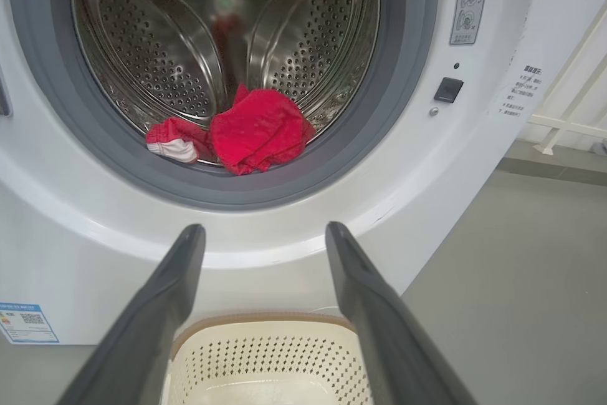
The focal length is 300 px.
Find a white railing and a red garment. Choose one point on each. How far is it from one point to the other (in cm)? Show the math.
White railing: at (561, 119), depth ≈ 137.4 cm
Red garment: at (262, 131), depth ≈ 37.7 cm
Gap across the image ≈ 144.2 cm
Depth gap = 137.4 - 37.7 = 99.7 cm
Distance = √(gap across the image² + depth gap²) = √(144.2² + 99.7²) = 175.3 cm
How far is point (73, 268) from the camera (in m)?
0.363
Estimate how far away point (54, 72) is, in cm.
24.4
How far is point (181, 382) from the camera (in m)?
0.425
